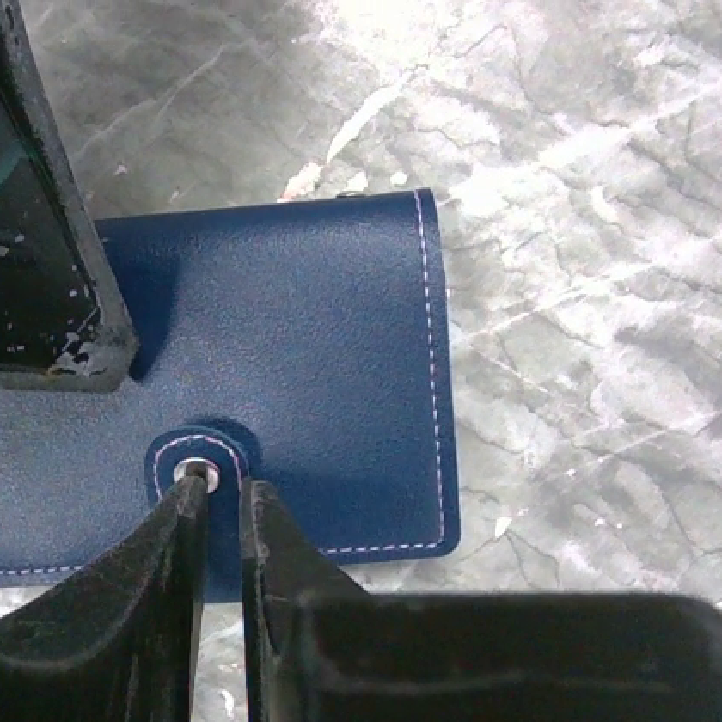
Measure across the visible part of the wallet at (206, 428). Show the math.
Real size ≈ 8.4 cm
Edges: (186, 213), (222, 600)
Size in the image = sqrt((222 - 186)^2 + (600 - 213)^2) = 389 px
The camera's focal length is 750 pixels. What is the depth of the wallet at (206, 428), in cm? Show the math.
Distance from the camera = focal length * real size / size in the image = 750 * 8.4 / 389 = 16.2 cm
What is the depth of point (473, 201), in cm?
16.0
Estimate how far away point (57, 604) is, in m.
0.087
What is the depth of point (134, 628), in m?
0.079
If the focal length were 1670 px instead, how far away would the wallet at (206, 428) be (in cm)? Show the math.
Distance from the camera = focal length * real size / size in the image = 1670 * 8.4 / 389 = 36.1 cm
